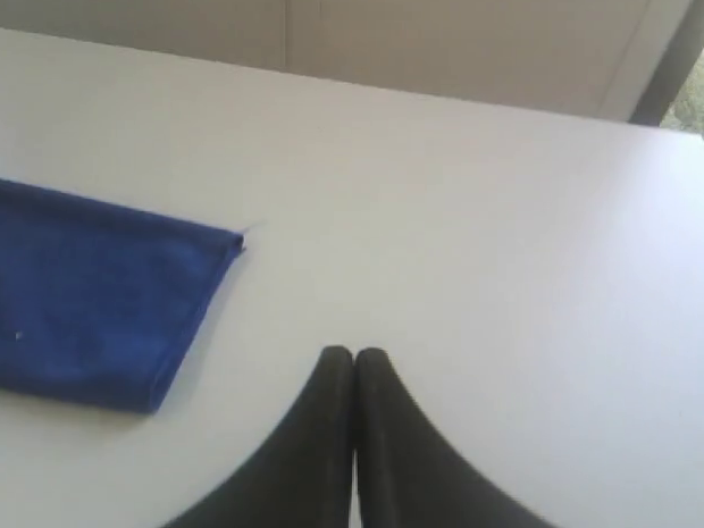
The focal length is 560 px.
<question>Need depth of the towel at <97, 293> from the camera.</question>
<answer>0.400 meters</answer>
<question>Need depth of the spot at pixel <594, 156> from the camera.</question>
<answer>0.561 meters</answer>
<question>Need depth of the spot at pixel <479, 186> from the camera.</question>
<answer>0.520 meters</answer>
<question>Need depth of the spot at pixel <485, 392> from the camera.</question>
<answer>0.375 meters</answer>
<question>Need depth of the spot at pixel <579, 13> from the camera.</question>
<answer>0.758 meters</answer>
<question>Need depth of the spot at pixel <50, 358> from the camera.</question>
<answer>0.363 meters</answer>
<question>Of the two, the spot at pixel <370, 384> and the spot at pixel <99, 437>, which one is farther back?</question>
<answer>The spot at pixel <99, 437></answer>
